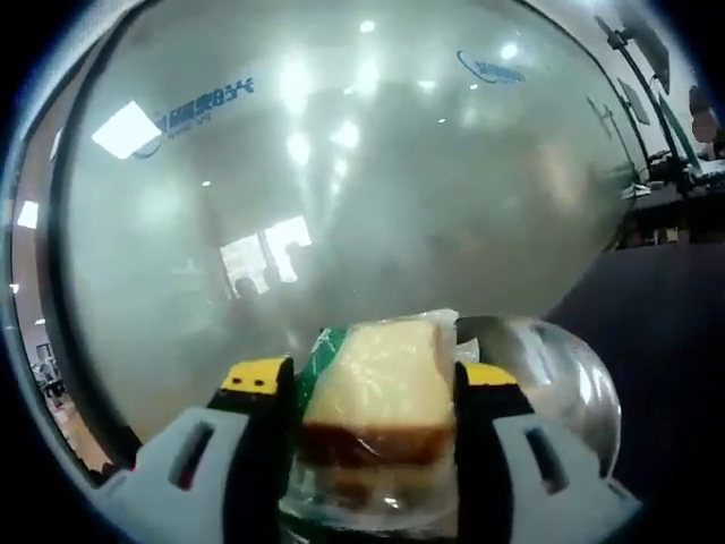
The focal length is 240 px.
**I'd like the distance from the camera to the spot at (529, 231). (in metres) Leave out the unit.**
0.359

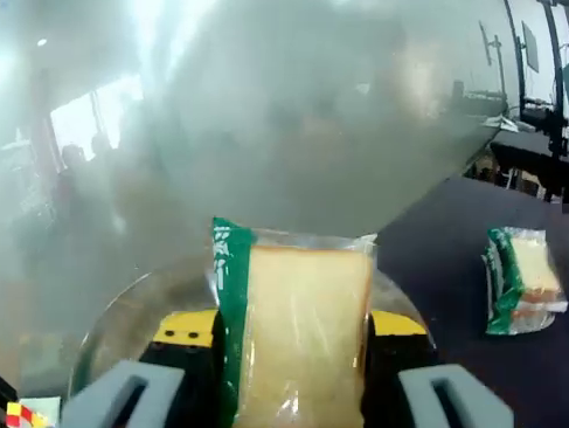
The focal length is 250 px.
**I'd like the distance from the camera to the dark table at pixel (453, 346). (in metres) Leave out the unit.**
0.209

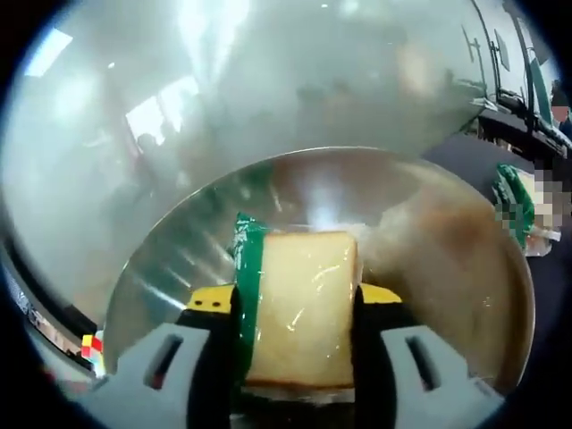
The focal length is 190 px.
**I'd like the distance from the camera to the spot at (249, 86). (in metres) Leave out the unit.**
0.172

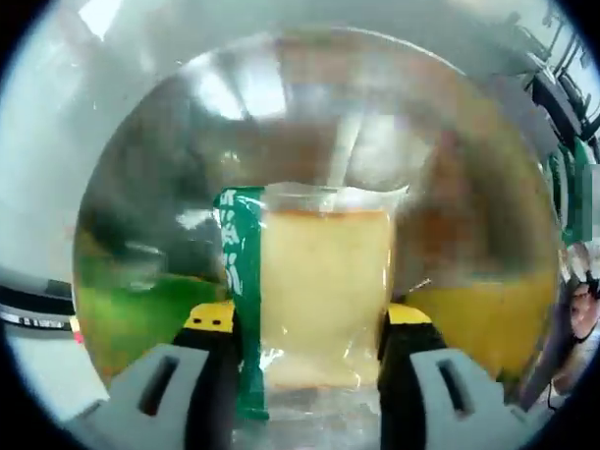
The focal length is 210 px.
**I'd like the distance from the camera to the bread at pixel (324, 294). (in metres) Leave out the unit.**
0.094

